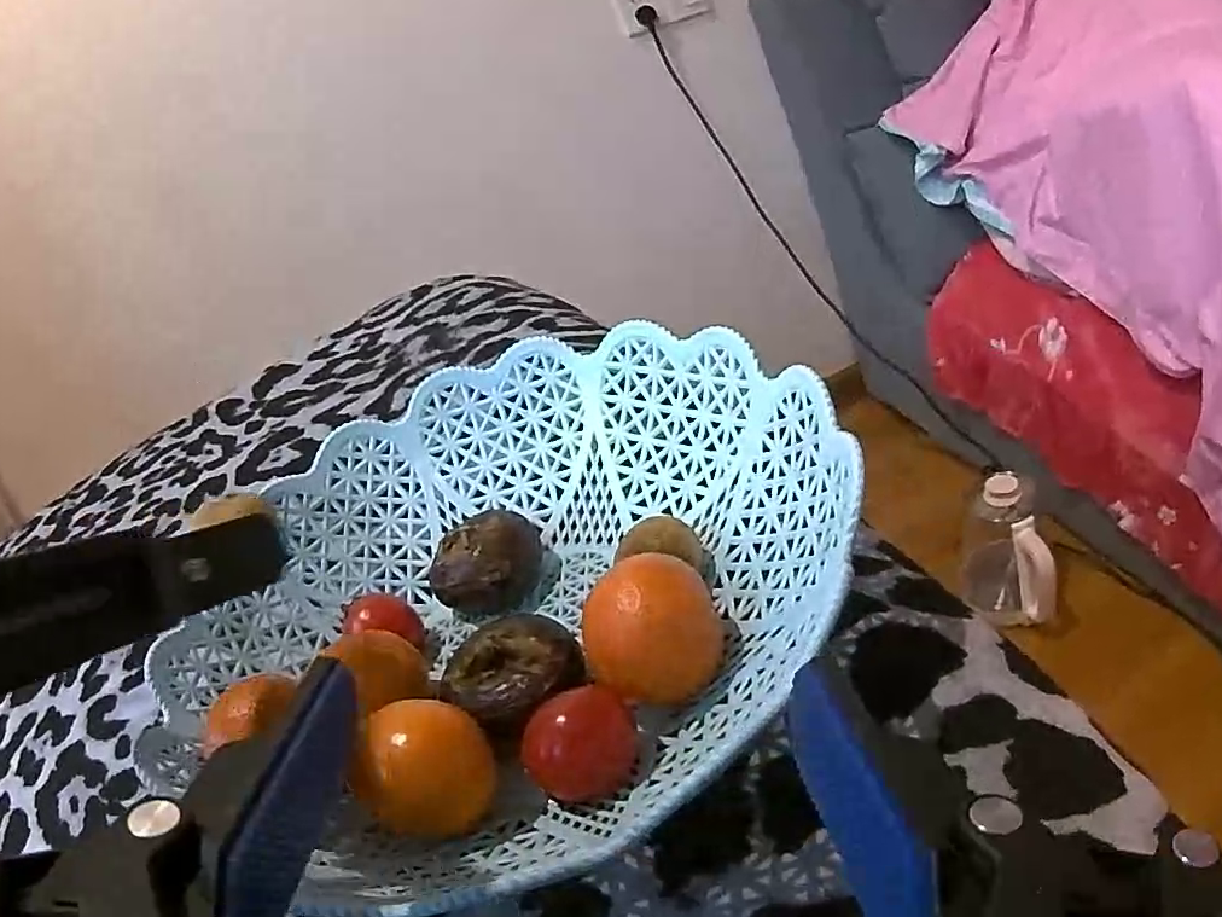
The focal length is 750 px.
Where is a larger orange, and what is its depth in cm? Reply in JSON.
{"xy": [652, 633], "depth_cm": 17.4}
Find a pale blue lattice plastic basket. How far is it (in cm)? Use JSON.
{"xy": [586, 442], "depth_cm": 27.2}
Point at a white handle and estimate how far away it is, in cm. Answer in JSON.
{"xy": [1035, 562], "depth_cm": 83.8}
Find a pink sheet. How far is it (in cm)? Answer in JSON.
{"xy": [1095, 120], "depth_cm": 65.7}
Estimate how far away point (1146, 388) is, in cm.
71.4
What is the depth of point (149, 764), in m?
0.166
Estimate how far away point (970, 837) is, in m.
0.068
